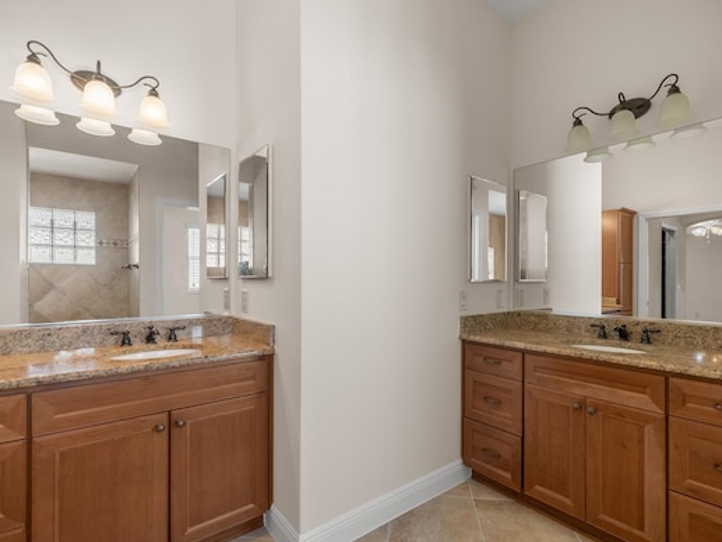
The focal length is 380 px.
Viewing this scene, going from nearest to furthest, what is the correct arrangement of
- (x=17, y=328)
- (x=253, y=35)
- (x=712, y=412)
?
(x=712, y=412)
(x=17, y=328)
(x=253, y=35)

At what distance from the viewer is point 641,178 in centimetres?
213

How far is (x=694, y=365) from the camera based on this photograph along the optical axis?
1471 millimetres

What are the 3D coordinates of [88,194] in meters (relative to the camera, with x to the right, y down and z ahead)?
(-1.37, -0.38, 1.97)

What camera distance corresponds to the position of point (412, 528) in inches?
74.7

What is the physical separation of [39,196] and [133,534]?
1565 mm

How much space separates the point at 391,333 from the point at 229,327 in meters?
0.99

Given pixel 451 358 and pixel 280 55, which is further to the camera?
pixel 451 358

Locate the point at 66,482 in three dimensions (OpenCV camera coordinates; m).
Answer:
(-1.08, 0.78, 1.42)

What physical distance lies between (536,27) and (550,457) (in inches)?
111

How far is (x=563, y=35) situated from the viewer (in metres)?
2.50

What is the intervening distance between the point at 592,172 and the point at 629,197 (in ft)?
0.88

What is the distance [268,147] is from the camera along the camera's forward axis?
1.94m

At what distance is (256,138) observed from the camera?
2.10 m

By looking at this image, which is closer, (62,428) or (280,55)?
(62,428)

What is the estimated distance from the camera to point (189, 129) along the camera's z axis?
2209mm

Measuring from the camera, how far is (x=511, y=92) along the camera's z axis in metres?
2.77

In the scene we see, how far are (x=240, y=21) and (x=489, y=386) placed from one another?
8.63 feet

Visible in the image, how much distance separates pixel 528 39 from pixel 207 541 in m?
3.61

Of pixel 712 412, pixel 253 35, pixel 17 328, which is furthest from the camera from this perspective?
pixel 253 35

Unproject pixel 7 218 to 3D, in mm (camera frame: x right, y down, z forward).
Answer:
(-1575, -232, 1765)

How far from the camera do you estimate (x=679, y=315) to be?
6.43ft
